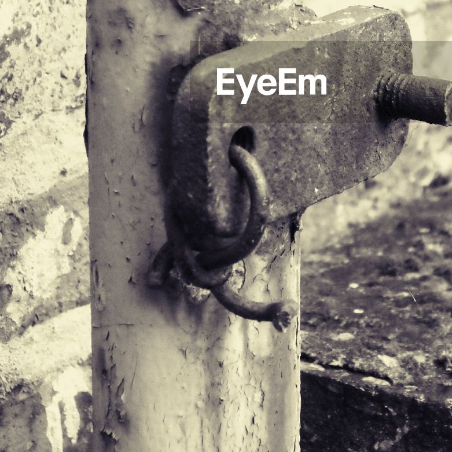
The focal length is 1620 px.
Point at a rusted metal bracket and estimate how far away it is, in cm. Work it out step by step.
Pixel: (287, 140)
Opposite edges: (151, 278), (407, 26)
Size in the image = sqrt((407 - 151)^2 + (278 - 26)^2) = 359 px
Actual size: about 9.2 cm
Depth = focal length * actual size / size in the image = 1620 * 9.2 / 359 = 41.5 cm
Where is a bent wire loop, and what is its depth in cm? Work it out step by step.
Pixel: (227, 255)
Opposite edges: (218, 301), (241, 147)
Size in the image = sqrt((241 - 218)^2 + (301 - 147)^2) = 156 px
Actual size: about 3.9 cm
Depth = focal length * actual size / size in the image = 1620 * 3.9 / 156 = 40.5 cm
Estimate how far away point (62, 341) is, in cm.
61.3
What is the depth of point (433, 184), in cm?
80.0
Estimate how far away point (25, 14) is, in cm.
57.5
